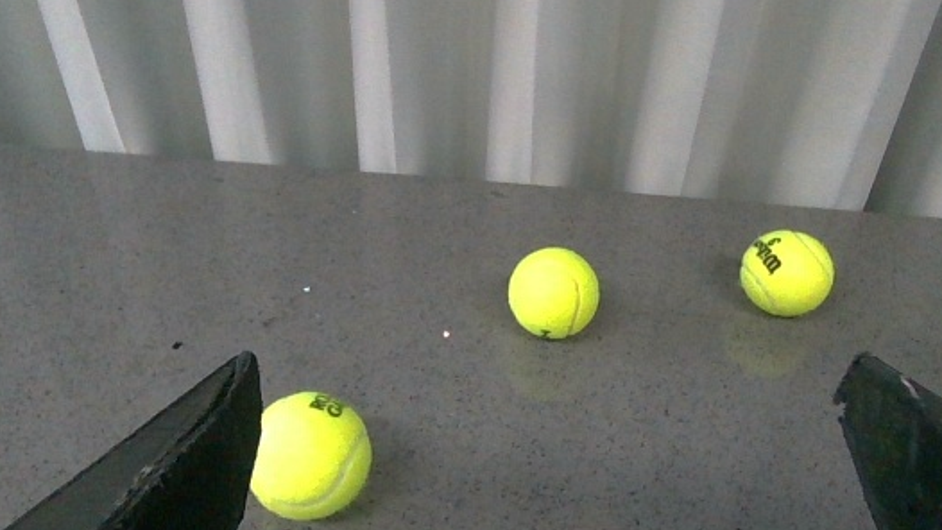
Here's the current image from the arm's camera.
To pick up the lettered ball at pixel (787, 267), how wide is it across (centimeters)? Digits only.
7

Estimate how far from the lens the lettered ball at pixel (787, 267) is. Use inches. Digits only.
21

